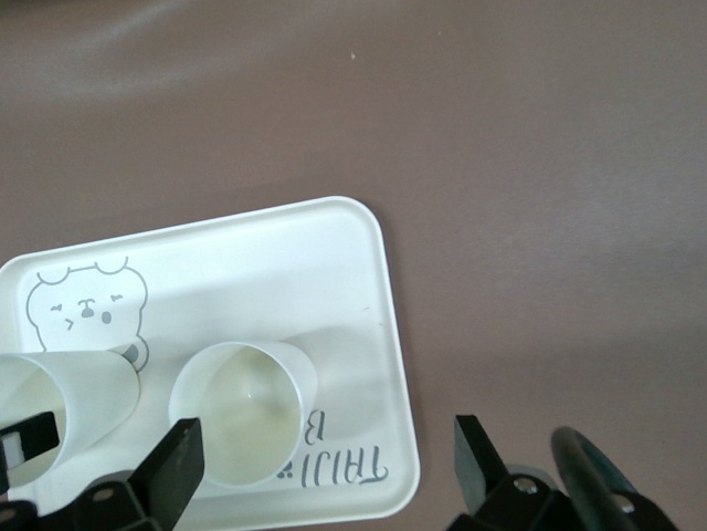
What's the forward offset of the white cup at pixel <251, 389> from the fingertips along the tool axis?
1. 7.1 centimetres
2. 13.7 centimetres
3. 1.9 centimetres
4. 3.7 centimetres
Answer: 2. 13.7 centimetres
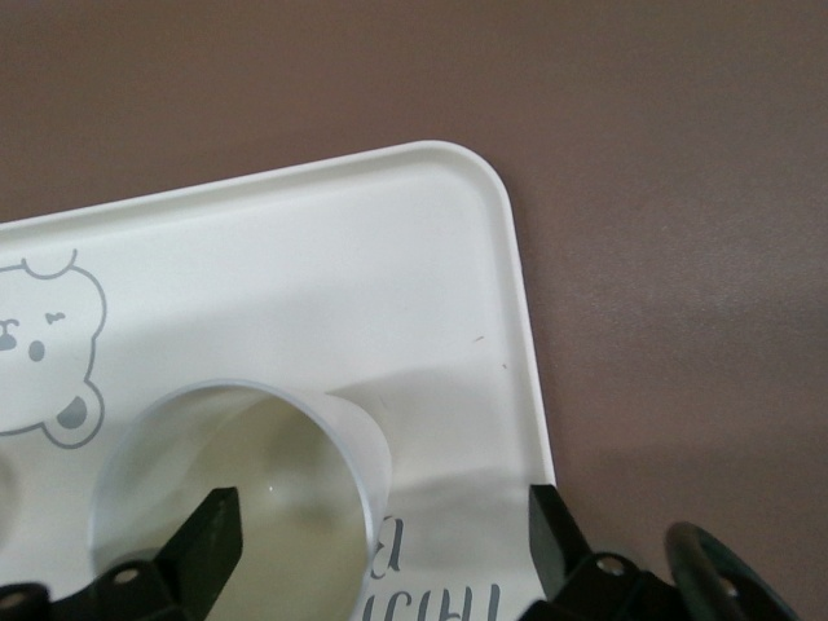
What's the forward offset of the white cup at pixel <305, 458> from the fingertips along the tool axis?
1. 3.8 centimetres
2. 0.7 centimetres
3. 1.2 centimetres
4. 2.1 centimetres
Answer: 1. 3.8 centimetres
